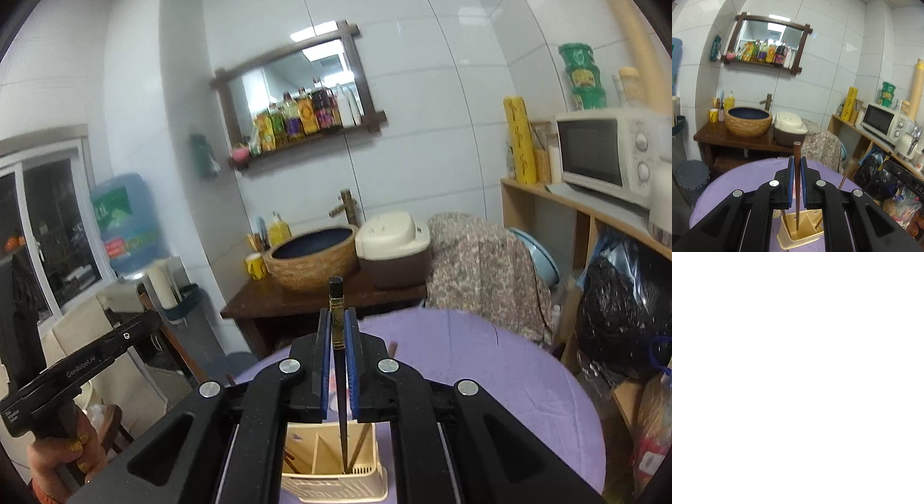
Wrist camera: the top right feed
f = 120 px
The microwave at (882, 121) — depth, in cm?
roughly 80.4 centimeters
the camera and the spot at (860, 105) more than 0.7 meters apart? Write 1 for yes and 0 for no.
1
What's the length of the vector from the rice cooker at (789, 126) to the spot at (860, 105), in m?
roughly 0.823 meters
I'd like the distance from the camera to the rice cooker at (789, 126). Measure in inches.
roughly 29.2 inches
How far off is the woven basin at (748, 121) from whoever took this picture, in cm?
roughly 71.0 centimeters
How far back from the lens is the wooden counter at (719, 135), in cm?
roughly 70.5 centimeters
